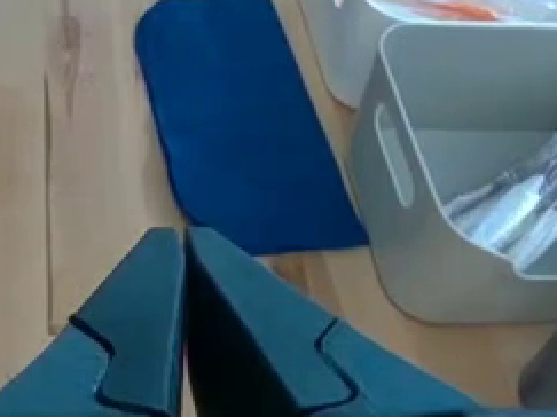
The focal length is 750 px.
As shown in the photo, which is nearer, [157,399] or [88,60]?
[157,399]

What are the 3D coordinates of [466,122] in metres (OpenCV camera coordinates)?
(0.109, -0.052, 0.473)

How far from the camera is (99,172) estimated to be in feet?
1.296

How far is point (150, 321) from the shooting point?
0.245 feet

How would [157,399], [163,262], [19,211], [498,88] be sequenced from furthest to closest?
1. [498,88]
2. [19,211]
3. [163,262]
4. [157,399]

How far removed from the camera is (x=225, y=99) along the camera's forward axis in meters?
0.445

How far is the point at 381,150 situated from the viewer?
15.21 inches

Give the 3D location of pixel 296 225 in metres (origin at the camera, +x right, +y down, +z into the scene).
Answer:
(0.008, 0.008, 0.405)

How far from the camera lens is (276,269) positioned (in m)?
0.391

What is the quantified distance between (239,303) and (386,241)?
0.317 metres

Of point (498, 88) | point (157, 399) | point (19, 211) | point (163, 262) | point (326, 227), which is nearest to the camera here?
point (157, 399)

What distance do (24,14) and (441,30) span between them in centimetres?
24.9

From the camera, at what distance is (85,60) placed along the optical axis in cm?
43.7

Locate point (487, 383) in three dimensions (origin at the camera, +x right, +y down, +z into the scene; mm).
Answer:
(95, 82, 388)

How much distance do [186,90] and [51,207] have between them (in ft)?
0.375

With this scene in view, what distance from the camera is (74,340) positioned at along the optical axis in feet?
0.229

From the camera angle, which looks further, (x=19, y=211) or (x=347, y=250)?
(x=347, y=250)

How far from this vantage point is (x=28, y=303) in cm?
34.3

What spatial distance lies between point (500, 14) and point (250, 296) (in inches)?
17.20

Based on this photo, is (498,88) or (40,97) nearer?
(40,97)

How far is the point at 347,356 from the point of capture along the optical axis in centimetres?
7.2

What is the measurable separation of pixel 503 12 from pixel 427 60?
0.286 feet

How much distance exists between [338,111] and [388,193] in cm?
9.7
